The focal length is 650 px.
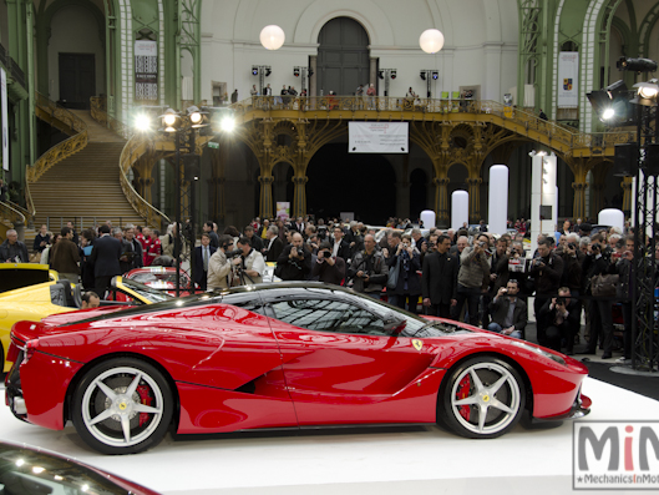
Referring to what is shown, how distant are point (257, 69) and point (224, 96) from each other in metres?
3.39

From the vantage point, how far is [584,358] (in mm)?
8729

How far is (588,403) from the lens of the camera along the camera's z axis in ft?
16.4

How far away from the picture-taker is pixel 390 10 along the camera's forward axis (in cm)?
3553

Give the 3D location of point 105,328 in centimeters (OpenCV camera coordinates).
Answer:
(-152, 55, 438)

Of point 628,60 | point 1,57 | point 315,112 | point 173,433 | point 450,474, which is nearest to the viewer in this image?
point 450,474

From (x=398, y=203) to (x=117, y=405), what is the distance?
113 ft

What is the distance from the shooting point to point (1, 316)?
6862mm

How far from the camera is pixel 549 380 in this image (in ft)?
15.5

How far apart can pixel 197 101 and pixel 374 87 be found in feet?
28.9

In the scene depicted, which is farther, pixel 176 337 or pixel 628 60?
pixel 628 60

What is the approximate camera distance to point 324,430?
4.88 m

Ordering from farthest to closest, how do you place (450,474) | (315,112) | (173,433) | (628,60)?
(315,112) → (628,60) → (173,433) → (450,474)

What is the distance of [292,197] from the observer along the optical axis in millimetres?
38219

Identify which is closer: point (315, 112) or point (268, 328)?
point (268, 328)

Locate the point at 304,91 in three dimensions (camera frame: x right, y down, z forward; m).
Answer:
(-1.31, -8.14, 34.01)

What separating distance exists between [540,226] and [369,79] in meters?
22.1

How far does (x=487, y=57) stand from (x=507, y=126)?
258 inches

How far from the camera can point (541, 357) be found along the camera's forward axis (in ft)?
15.7

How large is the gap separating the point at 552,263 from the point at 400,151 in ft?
67.7

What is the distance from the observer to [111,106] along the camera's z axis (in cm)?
3026

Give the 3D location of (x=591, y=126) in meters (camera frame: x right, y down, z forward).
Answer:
(12.87, -5.95, 32.25)

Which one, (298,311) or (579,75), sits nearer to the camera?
(298,311)
